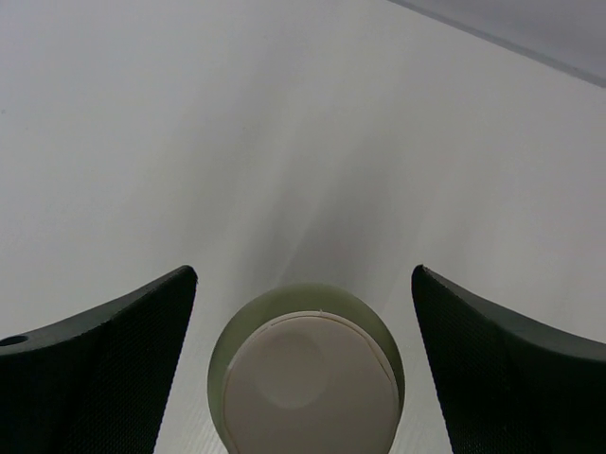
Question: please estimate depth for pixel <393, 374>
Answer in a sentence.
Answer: Pixel <393, 374> lies at roughly 10.5 centimetres from the camera.

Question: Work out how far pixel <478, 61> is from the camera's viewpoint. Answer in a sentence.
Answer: The depth of pixel <478, 61> is 28.3 centimetres.

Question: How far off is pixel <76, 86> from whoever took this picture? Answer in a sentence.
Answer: The range from the camera to pixel <76, 86> is 27.9 centimetres.

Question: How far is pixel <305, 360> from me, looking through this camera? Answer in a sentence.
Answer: Measured from the camera, pixel <305, 360> is 10.2 centimetres away.

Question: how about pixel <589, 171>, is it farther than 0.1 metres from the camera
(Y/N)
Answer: Y

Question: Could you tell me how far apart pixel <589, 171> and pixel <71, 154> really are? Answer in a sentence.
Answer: The actual distance between pixel <589, 171> and pixel <71, 154> is close to 37.3 centimetres.

